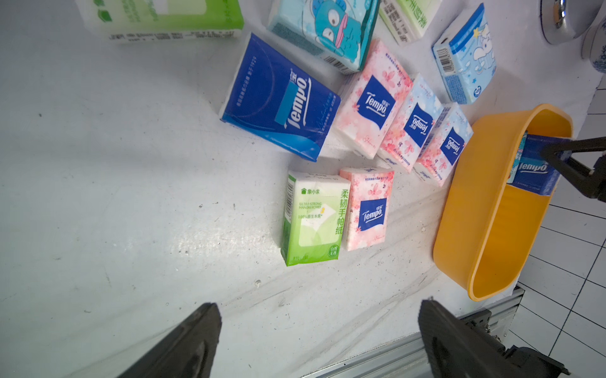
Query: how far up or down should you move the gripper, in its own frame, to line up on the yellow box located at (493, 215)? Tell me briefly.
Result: Go 4.3cm down.
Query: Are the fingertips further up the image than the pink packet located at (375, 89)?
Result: No.
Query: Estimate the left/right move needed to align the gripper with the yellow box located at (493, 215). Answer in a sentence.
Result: Measured left/right from the fingertips, the yellow box located at (493, 215) sits 20.3cm to the right.
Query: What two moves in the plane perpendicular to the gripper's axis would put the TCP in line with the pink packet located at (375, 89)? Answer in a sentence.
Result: Before approaching the pink packet located at (375, 89), the arm must first move 5.2cm to the right and 7.8cm up.
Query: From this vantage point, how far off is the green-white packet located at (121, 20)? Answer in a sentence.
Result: The green-white packet located at (121, 20) appears at a camera distance of 10.1cm.
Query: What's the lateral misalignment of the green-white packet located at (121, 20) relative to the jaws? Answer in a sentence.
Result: Laterally, the green-white packet located at (121, 20) lies away from the gripper tips by 9.0cm to the left.
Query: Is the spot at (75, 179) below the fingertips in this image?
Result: No.
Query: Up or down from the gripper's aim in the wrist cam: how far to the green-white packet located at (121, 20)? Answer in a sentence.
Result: In the end effector's frame, the green-white packet located at (121, 20)'s up/down displacement from the approach line is 10.9cm up.
